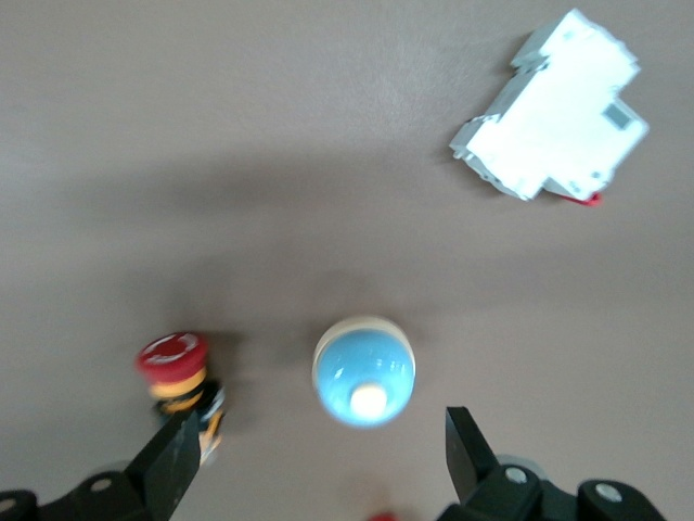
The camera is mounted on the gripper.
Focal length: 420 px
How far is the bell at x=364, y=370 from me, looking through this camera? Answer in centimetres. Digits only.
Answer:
22.8
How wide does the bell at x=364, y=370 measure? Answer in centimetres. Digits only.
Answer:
5.9
